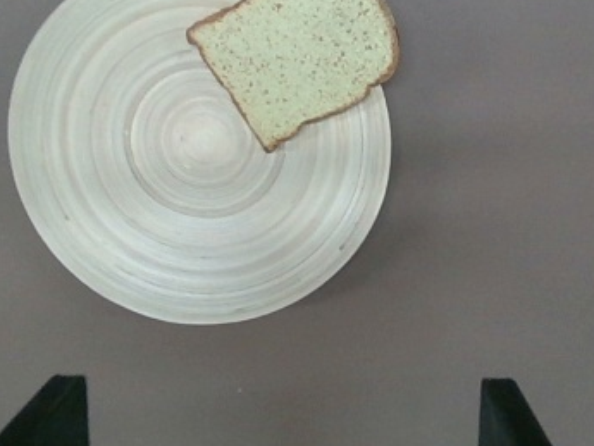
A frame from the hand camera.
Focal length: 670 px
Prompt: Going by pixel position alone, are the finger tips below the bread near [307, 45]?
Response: Yep.

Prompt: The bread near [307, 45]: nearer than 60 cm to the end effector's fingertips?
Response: Yep.

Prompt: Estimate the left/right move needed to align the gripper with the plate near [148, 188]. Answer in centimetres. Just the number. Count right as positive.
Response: -14.1

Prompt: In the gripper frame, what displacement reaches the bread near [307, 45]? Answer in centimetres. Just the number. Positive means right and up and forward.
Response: (-0.6, 10.3, 34.0)

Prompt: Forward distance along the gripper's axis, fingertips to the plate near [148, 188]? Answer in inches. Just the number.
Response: 15.5

